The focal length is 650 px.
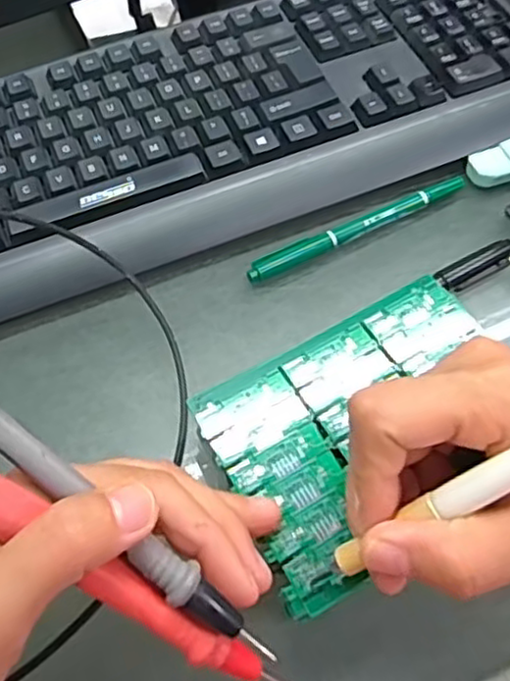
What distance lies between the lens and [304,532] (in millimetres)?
266

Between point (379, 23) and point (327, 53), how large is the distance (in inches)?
1.76

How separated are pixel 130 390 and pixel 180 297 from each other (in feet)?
0.19

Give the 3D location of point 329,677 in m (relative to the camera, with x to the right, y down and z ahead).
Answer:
(0.026, 0.125, 0.283)

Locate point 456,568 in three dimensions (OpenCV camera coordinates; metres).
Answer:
(0.057, 0.064, 0.217)

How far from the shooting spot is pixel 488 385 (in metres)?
0.22

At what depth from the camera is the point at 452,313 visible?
1.022ft

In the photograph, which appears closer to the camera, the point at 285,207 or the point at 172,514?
the point at 172,514

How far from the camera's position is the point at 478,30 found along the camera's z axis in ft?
1.35

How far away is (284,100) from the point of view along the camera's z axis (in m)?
0.38

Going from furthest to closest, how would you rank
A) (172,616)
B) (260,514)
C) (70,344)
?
(70,344)
(260,514)
(172,616)

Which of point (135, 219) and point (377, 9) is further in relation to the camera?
point (377, 9)

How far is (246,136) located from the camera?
36.8 cm

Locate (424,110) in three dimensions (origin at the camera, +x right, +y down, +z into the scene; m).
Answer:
(0.101, -0.139, 0.390)

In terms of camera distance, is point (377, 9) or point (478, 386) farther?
point (377, 9)

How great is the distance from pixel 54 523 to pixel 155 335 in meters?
0.16

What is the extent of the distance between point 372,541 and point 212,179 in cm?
21.4

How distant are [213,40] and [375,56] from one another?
0.340 ft

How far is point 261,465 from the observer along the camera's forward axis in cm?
27.6

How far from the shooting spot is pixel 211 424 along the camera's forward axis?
0.28 m

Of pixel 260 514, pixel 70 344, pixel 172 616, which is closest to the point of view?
pixel 172 616

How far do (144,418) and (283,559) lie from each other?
0.10 metres

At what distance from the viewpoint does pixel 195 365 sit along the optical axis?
33.6 centimetres
